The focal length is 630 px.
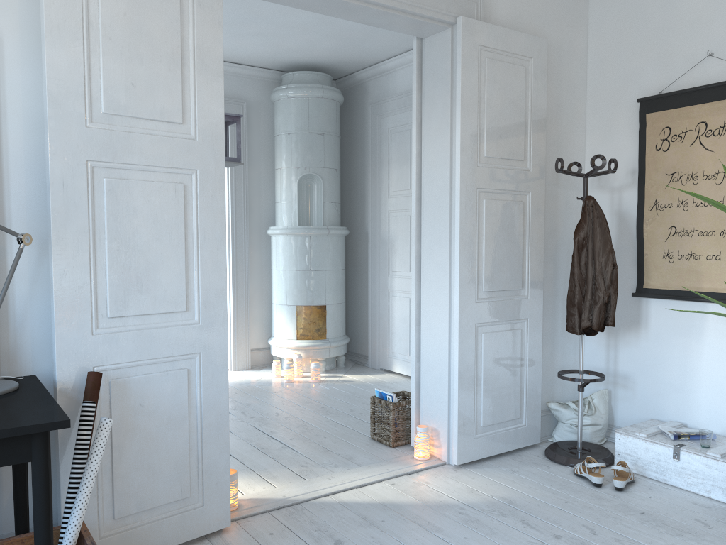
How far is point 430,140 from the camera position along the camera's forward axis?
343cm

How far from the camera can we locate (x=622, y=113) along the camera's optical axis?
3712 mm

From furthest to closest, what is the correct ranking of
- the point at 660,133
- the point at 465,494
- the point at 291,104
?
the point at 291,104 → the point at 660,133 → the point at 465,494

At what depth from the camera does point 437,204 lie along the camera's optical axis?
3.40 m

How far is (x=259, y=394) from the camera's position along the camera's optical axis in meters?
4.96

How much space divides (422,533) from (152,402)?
1.22 meters

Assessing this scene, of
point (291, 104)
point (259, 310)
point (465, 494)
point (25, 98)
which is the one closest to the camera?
point (25, 98)

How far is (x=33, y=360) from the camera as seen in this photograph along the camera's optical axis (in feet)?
7.36

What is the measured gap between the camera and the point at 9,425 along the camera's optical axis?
5.08 feet

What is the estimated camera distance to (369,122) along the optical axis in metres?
5.89

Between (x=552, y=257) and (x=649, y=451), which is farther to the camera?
(x=552, y=257)

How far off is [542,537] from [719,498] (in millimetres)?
988

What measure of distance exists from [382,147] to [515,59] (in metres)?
2.41

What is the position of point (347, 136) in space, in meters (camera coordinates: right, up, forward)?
(-0.15, 1.48, 6.31)

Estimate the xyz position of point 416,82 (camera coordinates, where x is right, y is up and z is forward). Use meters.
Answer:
(0.30, 1.12, 3.50)

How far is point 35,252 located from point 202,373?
753mm

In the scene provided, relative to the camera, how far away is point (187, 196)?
2432 millimetres

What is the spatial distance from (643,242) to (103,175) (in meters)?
2.89

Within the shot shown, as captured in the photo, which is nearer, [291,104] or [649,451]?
[649,451]

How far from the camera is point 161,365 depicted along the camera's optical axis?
2.39 meters

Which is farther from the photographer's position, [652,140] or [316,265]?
[316,265]

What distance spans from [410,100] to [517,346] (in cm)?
269

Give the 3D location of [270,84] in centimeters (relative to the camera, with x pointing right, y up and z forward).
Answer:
(-88, 190, 599)
